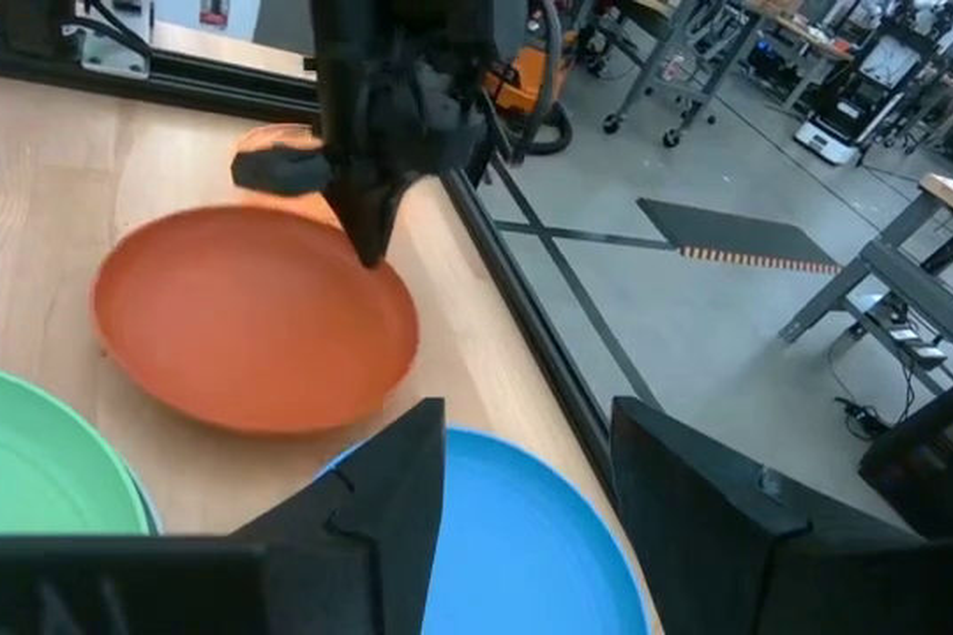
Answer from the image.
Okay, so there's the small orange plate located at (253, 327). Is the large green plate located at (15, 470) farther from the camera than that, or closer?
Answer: closer
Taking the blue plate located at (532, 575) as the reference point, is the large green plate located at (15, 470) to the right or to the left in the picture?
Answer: left
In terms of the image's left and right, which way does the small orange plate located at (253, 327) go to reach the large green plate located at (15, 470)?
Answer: left
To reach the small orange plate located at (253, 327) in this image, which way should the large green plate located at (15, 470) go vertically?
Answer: up
